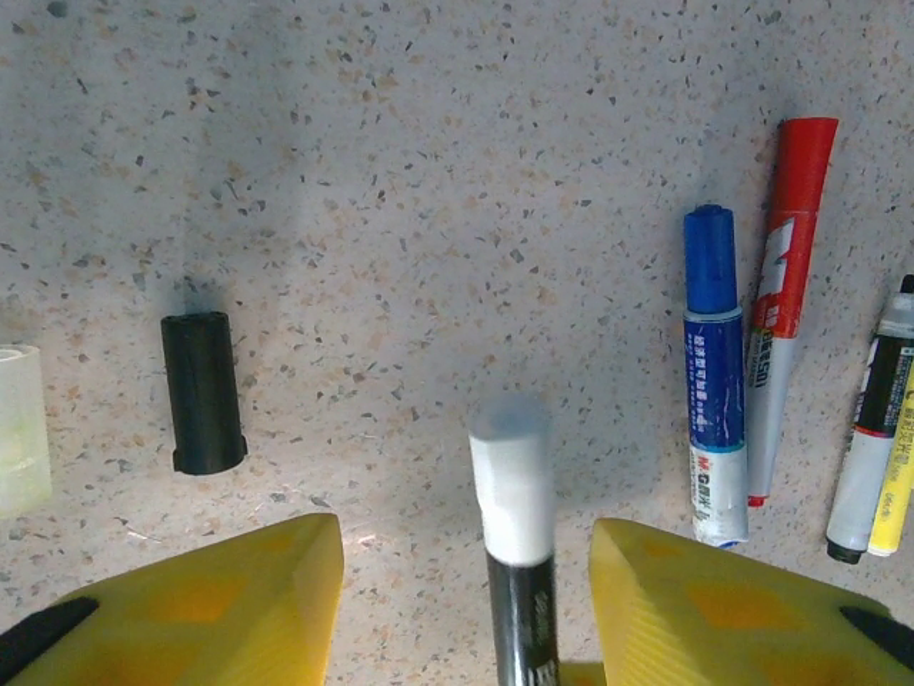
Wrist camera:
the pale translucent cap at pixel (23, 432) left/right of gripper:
left
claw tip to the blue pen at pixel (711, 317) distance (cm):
13
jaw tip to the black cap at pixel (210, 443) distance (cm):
7
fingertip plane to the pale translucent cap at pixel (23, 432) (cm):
3
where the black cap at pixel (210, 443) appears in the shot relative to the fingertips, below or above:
above
